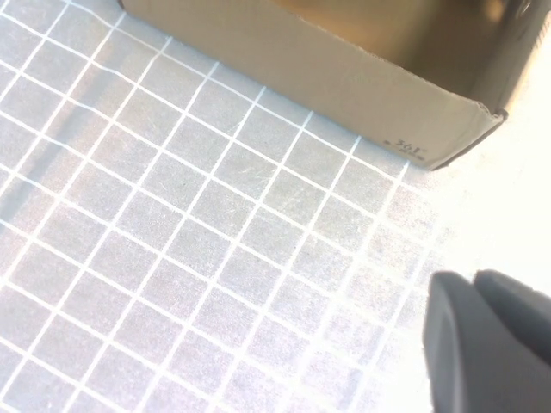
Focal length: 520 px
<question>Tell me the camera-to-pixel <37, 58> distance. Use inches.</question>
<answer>18.1</answer>
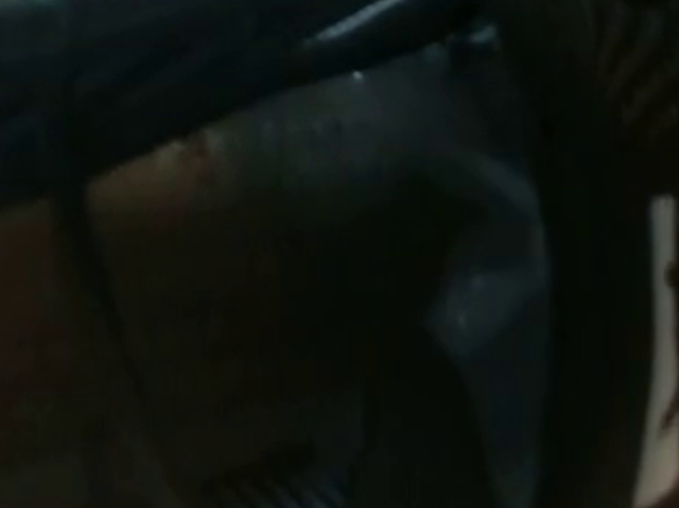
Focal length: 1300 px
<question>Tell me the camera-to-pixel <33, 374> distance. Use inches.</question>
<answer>7.5</answer>
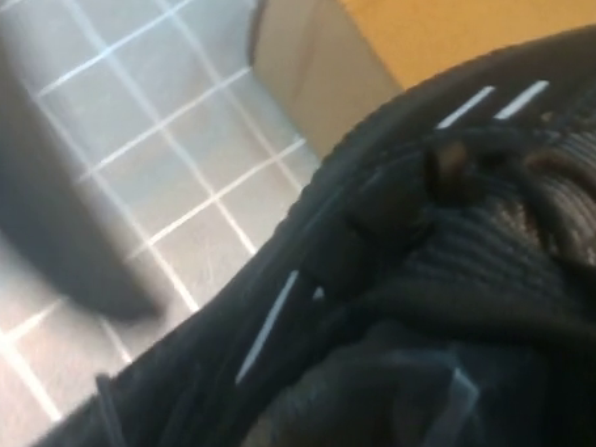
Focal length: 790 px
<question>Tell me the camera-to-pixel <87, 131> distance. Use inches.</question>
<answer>15.6</answer>
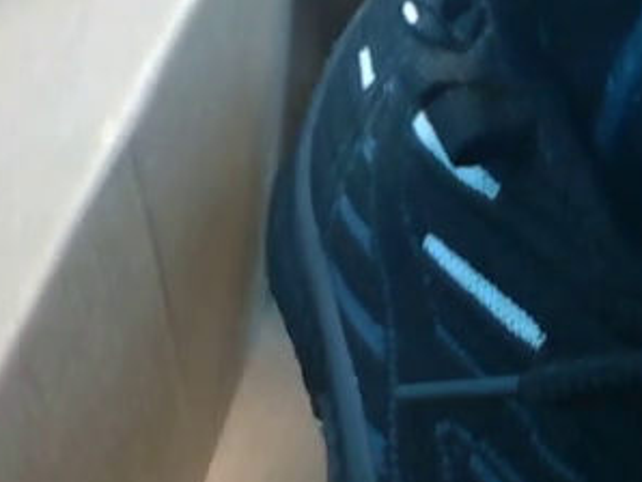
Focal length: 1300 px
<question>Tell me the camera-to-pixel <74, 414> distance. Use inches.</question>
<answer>9.6</answer>
